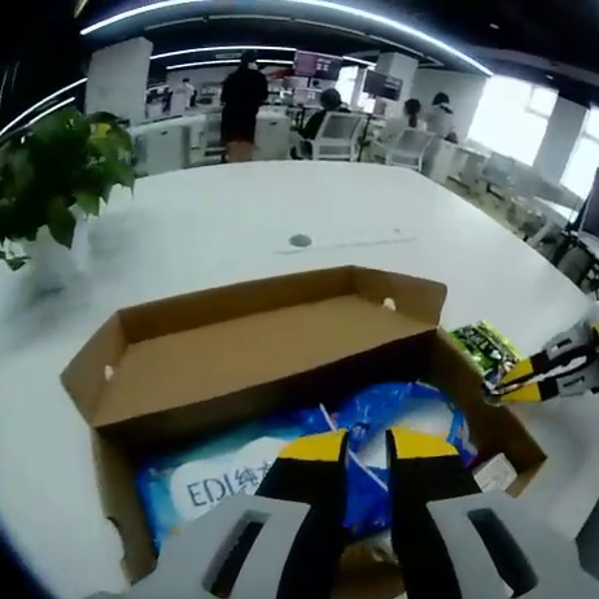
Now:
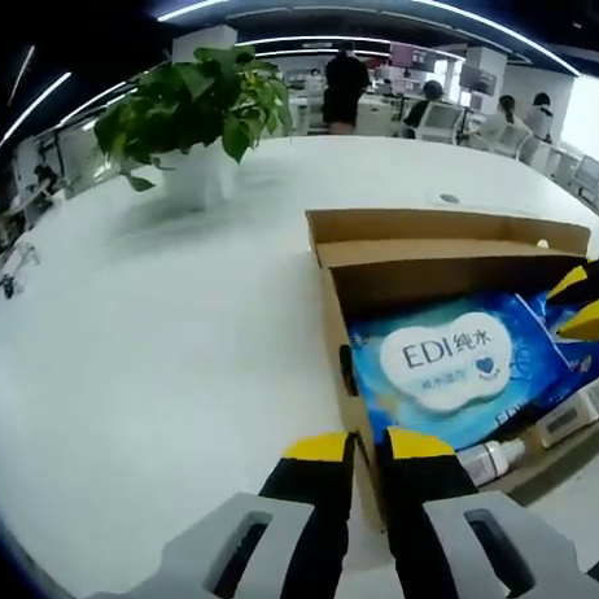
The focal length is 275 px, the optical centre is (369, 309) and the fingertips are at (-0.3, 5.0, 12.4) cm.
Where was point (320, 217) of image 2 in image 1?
[128, 314]
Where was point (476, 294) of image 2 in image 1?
[275, 412]
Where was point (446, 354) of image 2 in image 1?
[228, 492]
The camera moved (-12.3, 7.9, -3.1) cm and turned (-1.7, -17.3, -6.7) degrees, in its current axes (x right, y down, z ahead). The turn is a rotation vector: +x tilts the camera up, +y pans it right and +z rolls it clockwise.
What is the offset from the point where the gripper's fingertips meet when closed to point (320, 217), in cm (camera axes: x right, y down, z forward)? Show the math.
In image 1: (128, 314)
Lens distortion: too large to triangulate
Estimated depth ≈ 30.4 cm
Right of the camera ≈ -5.6 cm
Down from the camera ≈ -10.7 cm
From the fingertips = (right, down, depth) − fingertips = (-5.6, -10.7, 30.4) − (-0.3, 5.0, 12.4) = (-5.3, -15.7, 18.0) cm
Between the fingers? no
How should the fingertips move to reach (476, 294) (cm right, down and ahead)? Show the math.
In image 1: (275, 412)
Lens distortion: too large to triangulate
Estimated depth ≈ 23.1 cm
Right of the camera ≈ 9.5 cm
Down from the camera ≈ -1.3 cm
From the fingertips = (right, down, depth) − fingertips = (9.5, -1.3, 23.1) − (-0.3, 5.0, 12.4) = (9.8, -6.3, 10.7) cm
Between the fingers? no
